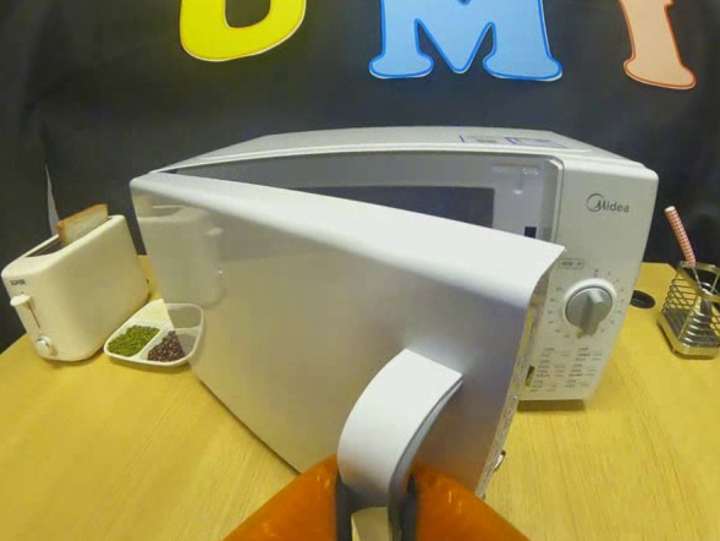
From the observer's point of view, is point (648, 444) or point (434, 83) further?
point (434, 83)

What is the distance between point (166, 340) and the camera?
46.8 centimetres

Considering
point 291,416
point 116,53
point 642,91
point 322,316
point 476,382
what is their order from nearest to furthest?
1. point 476,382
2. point 322,316
3. point 291,416
4. point 642,91
5. point 116,53

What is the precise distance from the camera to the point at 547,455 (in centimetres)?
26.4

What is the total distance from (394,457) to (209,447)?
26.9 centimetres

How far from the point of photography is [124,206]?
2.609 ft

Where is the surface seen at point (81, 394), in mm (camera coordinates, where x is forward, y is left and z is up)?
(372, 337, -159)

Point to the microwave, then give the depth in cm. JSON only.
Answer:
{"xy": [576, 250], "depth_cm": 24.3}

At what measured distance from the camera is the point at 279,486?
255 mm

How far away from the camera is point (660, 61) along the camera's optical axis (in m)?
0.47

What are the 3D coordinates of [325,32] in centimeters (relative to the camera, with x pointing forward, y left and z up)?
(59.4, 6.6, 49.0)

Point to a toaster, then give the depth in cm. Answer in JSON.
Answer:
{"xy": [75, 285], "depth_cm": 42.2}

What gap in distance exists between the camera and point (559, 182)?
22.5 centimetres

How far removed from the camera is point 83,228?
465 mm

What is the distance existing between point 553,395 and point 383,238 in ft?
0.95

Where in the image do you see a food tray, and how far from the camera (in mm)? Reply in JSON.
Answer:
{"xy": [157, 333], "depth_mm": 484}

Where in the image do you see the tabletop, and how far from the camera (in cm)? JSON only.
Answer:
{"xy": [75, 471], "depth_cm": 26.0}

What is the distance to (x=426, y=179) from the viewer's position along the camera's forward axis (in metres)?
0.25

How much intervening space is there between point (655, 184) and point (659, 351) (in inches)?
11.13

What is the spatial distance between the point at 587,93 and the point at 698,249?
0.39 meters
